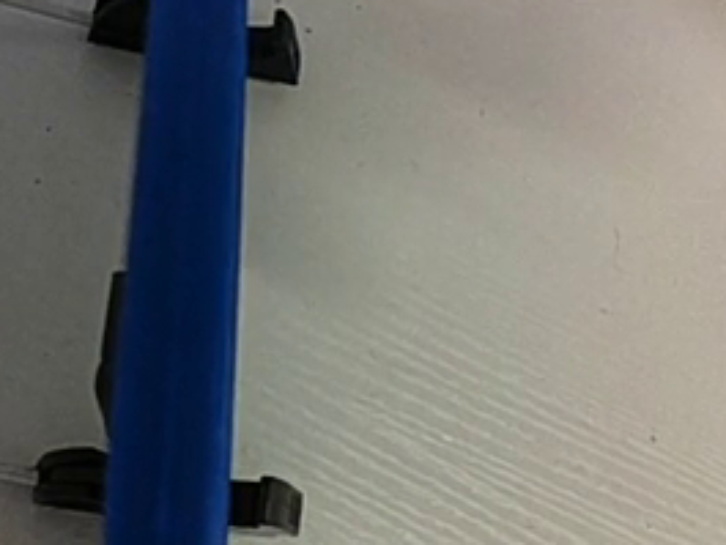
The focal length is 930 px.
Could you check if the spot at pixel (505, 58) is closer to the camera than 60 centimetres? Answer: yep
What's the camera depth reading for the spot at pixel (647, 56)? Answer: That's 43.0 centimetres.
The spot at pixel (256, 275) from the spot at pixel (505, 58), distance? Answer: I'd say 15.9 centimetres.
